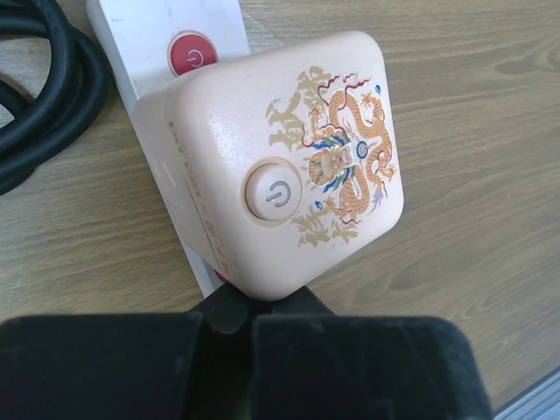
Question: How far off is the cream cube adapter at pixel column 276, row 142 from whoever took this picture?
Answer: approximately 8 centimetres

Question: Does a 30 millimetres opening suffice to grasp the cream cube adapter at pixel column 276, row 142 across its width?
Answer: no

